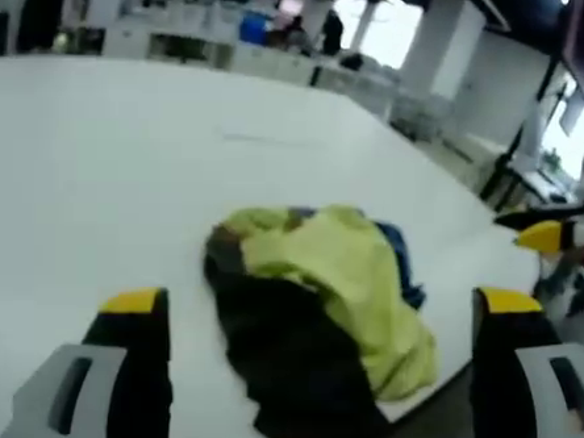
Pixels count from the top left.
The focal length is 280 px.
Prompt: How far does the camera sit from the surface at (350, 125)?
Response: About 0.91 m

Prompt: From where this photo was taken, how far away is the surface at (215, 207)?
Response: About 0.39 m

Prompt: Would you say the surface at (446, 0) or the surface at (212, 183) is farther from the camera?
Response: The surface at (446, 0)

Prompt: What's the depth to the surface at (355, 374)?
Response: About 0.22 m

